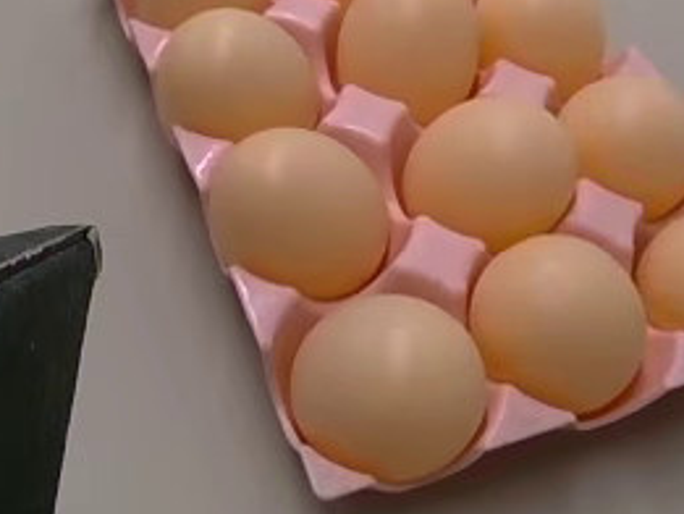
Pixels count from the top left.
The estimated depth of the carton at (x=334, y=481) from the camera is 21.3 cm.
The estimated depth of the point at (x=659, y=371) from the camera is 23.5 cm.
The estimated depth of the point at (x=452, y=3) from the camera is 28.3 cm.
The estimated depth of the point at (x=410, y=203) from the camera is 25.8 cm.
